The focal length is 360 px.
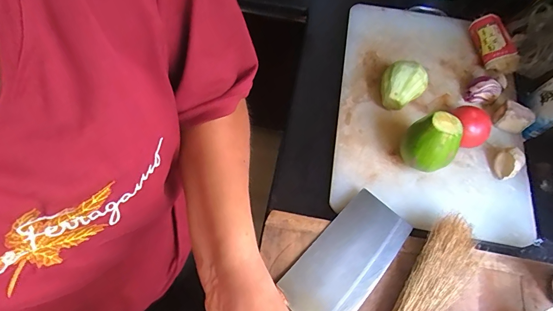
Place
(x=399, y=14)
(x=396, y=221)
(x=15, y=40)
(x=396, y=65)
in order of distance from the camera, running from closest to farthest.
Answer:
(x=15, y=40), (x=396, y=221), (x=396, y=65), (x=399, y=14)

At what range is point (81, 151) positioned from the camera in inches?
8.36

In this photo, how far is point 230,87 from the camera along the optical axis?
13.04 inches

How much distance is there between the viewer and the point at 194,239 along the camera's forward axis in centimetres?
29.9

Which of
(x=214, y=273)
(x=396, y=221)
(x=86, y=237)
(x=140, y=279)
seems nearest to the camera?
(x=86, y=237)

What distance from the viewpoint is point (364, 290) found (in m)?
0.527

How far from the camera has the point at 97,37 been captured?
191 mm

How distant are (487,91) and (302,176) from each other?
0.391 meters

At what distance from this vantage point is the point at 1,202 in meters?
0.197

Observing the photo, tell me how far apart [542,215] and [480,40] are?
0.391m

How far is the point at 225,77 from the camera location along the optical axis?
326 mm

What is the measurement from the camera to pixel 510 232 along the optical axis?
597 mm

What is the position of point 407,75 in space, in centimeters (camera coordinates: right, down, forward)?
(24.0, -14.7, 65.8)

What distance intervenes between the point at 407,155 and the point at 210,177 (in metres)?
0.423

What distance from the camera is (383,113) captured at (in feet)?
2.239

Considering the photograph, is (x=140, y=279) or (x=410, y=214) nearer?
(x=140, y=279)

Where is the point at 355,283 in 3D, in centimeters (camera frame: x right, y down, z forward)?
(11.8, 19.0, 53.2)

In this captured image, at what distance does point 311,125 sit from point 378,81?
15.8cm

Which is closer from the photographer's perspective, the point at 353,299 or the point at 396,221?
the point at 353,299

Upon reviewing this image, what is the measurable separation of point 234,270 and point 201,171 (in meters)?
0.094

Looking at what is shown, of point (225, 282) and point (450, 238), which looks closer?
point (225, 282)

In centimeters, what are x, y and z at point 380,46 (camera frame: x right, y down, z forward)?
(23.2, -24.3, 79.7)

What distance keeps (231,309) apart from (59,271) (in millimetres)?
124
